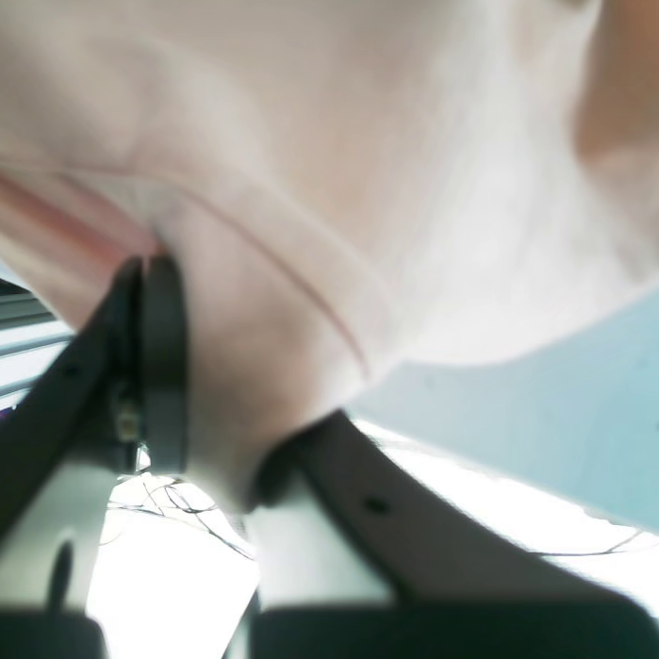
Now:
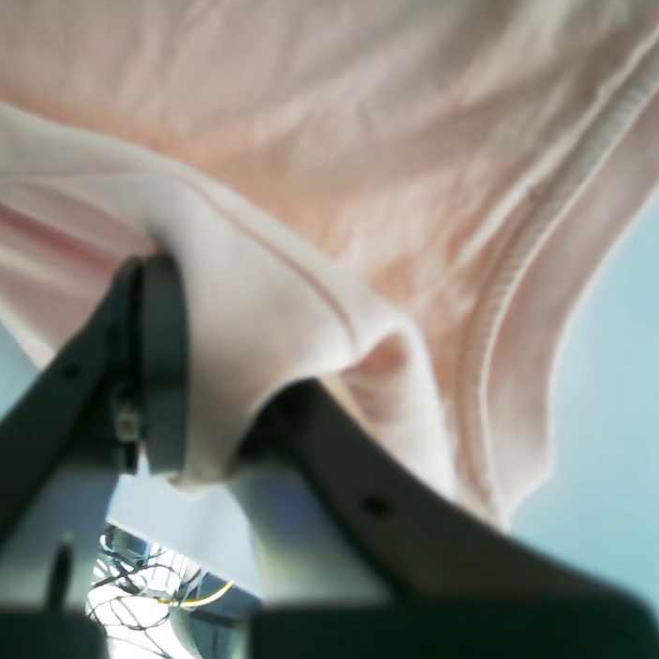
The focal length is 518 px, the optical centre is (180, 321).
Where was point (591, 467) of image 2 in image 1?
out of view
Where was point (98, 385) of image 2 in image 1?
on the gripper
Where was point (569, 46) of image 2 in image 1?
out of view
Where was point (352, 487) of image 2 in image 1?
on the gripper
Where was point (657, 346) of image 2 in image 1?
out of view
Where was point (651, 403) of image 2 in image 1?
out of view
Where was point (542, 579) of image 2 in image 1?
on the gripper
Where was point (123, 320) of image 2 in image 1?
on the gripper
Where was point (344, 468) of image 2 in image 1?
on the gripper
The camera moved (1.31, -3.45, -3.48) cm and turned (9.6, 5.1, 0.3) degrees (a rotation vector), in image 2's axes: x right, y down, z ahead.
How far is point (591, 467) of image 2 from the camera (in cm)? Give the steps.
Match in image 1: out of view, so can't triangulate
Estimated depth ≈ 17.2 cm
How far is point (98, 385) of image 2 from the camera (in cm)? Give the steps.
Match in image 1: it moves with the camera, so can't triangulate
Estimated depth ≈ 8.5 cm
